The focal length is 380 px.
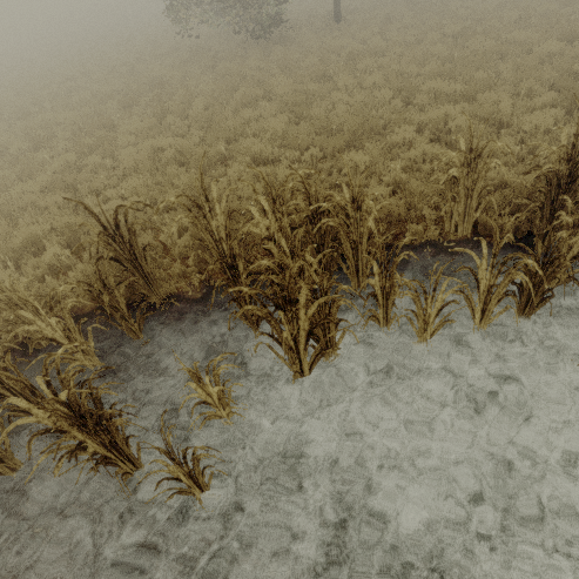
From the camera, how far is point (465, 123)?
760 centimetres

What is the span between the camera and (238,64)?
15288 millimetres

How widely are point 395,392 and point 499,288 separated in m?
1.64

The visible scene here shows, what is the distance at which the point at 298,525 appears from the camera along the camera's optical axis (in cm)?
369

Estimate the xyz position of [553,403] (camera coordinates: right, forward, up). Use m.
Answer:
(2.80, 3.98, -1.19)

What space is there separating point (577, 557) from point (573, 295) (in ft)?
9.70

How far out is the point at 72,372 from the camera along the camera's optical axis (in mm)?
3801

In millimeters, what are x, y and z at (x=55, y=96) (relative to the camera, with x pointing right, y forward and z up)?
(-10949, 17378, 9099)

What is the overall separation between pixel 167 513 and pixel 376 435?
223 cm

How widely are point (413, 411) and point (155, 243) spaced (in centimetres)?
508

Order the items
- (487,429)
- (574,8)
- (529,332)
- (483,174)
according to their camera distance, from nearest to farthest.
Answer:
1. (487,429)
2. (529,332)
3. (483,174)
4. (574,8)

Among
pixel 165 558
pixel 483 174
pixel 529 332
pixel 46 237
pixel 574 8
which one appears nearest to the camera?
pixel 165 558

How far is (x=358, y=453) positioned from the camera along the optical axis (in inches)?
158

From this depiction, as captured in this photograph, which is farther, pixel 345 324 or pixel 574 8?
pixel 574 8

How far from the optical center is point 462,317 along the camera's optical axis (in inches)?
191

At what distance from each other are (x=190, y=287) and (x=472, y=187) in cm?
454

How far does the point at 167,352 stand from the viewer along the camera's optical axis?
535cm

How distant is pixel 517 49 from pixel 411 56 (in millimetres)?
3155

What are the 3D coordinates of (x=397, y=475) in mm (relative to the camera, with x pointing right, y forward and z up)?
(1072, 3829, -1805)

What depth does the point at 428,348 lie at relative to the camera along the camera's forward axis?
4.68 m

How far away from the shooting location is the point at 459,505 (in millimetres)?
3571

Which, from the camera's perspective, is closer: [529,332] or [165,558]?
[165,558]
